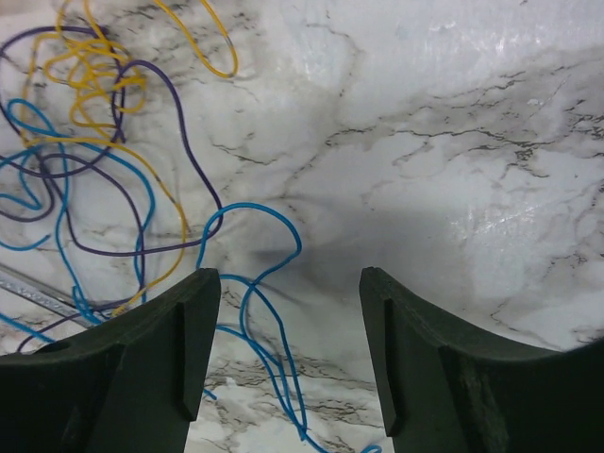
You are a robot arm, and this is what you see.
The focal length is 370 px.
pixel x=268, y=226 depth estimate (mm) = 164
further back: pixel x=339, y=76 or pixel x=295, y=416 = pixel x=295, y=416
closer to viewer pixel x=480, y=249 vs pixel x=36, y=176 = pixel x=480, y=249
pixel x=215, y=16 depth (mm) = 142
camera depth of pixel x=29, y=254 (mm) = 201
